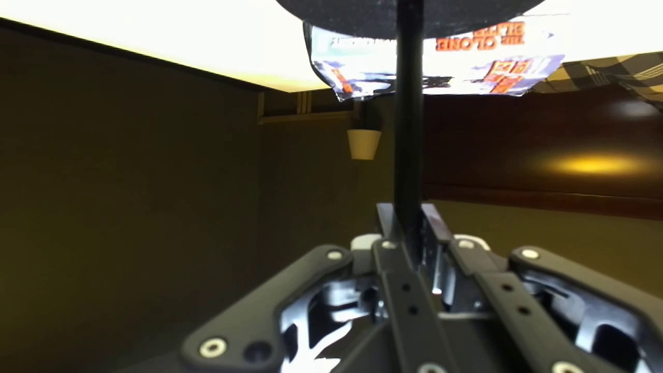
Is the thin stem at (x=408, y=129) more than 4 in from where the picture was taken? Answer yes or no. yes
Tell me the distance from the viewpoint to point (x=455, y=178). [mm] 2082 mm
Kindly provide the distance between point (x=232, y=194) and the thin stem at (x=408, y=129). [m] 3.096 m
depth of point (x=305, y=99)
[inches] 116.0 in
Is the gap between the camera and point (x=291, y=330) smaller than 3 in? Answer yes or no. no
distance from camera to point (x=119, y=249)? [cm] 247.6 cm
